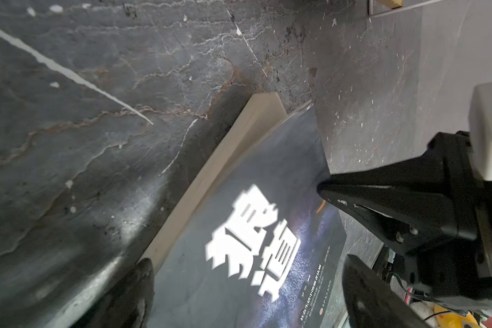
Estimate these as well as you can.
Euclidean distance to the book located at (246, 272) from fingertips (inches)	1.9
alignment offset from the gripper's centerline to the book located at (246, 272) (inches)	left by 0.1; down by 1.5
